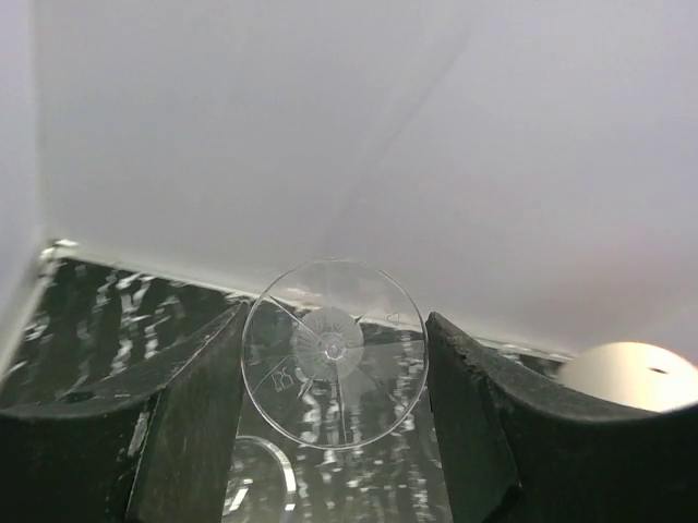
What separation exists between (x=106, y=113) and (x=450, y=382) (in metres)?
0.535

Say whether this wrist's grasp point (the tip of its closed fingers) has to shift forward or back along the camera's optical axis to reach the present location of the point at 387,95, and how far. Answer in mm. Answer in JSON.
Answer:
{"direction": "forward", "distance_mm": 371}

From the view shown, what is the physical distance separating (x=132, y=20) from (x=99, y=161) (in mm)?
191

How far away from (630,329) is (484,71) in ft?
2.562

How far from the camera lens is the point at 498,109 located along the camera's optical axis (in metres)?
0.548

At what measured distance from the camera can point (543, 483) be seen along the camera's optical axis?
0.061 meters

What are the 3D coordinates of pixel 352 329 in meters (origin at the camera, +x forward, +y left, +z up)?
(0.150, -0.004, -0.023)

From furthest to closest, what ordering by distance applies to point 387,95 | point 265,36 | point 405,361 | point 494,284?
point 494,284 → point 387,95 → point 265,36 → point 405,361

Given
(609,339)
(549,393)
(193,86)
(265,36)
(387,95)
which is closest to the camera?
(549,393)

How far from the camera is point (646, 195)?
2.211ft

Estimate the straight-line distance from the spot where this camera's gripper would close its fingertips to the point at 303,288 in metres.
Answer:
0.016

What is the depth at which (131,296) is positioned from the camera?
2.065 feet

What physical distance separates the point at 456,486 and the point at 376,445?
597 mm

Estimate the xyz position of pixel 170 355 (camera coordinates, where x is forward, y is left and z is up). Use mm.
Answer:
(100, 40, -21)

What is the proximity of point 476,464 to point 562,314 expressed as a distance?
0.935 m

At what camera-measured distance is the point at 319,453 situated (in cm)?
60.8

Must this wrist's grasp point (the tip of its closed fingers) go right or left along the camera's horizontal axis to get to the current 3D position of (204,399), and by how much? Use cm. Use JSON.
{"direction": "left", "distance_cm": 3.0}

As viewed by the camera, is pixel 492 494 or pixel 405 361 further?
pixel 405 361

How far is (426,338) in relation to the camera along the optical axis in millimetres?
140

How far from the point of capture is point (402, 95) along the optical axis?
522 millimetres

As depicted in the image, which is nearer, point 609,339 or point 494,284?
point 494,284

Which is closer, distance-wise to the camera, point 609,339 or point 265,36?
point 265,36

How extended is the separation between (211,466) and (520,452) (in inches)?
2.95

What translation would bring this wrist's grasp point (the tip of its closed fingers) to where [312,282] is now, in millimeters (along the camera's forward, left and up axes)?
(5, 8, 12)

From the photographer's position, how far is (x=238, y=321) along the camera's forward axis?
0.133m

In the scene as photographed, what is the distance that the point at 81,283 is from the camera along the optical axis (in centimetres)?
60.7

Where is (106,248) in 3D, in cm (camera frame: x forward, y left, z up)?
(65.0, 35.9, 2.4)
